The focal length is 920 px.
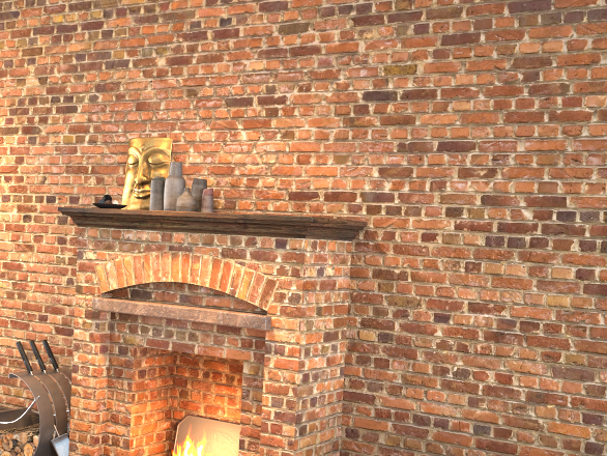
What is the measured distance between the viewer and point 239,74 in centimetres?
619

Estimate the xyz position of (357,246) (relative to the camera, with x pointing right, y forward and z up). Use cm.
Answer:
(33, 566, -11)

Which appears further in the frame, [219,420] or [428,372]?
[219,420]

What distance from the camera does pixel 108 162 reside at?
22.3 feet

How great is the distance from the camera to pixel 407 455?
17.8ft

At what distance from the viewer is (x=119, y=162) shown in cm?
673

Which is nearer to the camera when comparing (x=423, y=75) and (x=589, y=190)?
(x=589, y=190)

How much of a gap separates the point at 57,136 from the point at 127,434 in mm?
2442

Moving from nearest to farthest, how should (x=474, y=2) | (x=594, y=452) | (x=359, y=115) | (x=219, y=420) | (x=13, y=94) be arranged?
(x=594, y=452) → (x=474, y=2) → (x=359, y=115) → (x=219, y=420) → (x=13, y=94)

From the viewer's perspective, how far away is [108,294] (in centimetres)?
610

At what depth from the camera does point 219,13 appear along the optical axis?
6.30 m

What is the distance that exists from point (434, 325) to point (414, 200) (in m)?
0.75

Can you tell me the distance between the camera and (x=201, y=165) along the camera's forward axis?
6334 millimetres

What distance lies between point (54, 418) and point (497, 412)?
3564 mm

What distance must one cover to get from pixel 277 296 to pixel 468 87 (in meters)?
1.63

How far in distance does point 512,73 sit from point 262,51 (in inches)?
67.7

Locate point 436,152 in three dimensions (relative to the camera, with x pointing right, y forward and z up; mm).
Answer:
(777, 5411, 436)

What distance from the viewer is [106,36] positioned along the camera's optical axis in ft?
22.5

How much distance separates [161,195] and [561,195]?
2664mm

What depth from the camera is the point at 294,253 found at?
5.26m

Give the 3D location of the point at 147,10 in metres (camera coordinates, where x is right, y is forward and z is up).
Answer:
(-1.11, 6.64, 1.54)

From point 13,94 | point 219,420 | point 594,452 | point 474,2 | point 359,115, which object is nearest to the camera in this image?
point 594,452

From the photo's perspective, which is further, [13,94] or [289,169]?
[13,94]
